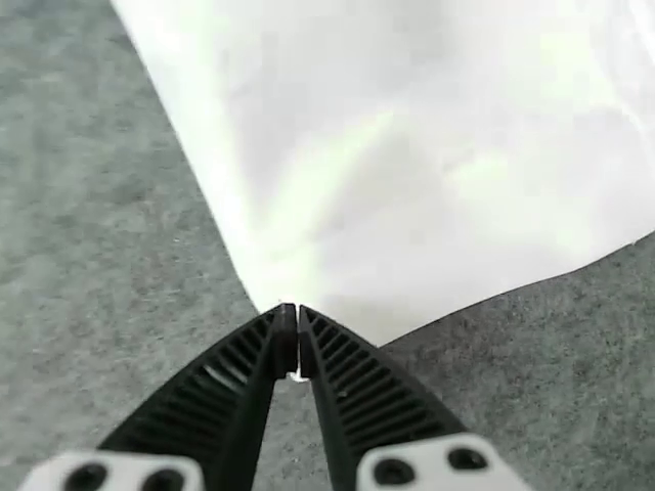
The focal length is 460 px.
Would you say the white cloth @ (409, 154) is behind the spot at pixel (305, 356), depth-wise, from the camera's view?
yep
